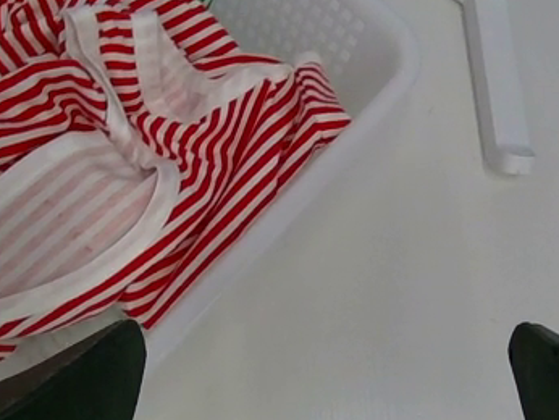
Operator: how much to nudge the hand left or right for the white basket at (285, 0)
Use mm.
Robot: 37 mm to the left.
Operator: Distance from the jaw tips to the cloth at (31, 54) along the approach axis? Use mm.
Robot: About 221 mm.
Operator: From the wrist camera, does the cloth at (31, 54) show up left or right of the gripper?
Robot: Left.
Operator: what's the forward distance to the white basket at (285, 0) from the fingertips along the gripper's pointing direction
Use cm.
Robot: About 31.5 cm.
